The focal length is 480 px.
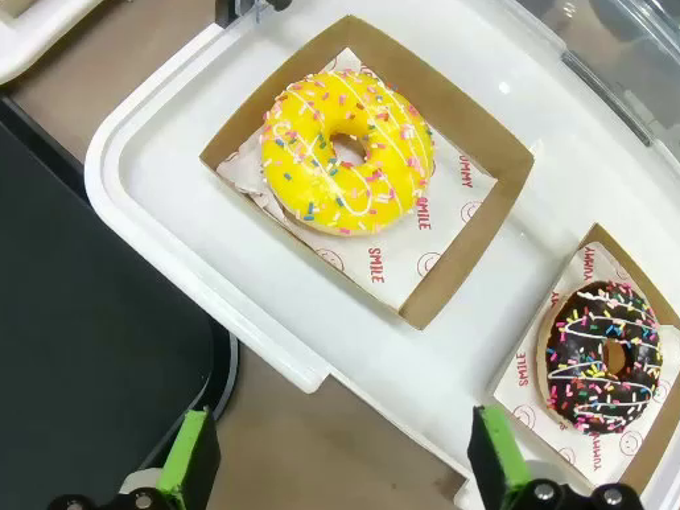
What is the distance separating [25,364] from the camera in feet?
0.735

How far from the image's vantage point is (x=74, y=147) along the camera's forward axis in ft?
0.826

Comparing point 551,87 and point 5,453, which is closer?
point 5,453

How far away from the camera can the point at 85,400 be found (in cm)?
22.1

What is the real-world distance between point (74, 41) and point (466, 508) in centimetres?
36.7

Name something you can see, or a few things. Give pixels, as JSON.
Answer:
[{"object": "yellow donut", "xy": [347, 151]}]

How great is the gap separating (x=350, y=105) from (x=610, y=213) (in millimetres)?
167

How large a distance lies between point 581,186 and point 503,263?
7.3 centimetres

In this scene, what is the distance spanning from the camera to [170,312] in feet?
0.772

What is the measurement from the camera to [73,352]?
22.7 centimetres

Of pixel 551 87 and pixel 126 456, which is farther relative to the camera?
pixel 551 87

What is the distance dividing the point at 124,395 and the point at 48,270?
85mm

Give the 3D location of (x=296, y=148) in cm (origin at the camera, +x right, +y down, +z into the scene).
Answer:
(-2.0, -5.0, 22.2)

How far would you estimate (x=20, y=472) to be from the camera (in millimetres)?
209

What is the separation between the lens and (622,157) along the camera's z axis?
271 millimetres

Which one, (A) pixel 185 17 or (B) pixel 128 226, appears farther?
(A) pixel 185 17

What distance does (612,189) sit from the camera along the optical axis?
0.865 feet

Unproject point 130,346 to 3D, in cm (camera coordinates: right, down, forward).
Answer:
(-10.8, 4.7, 22.9)
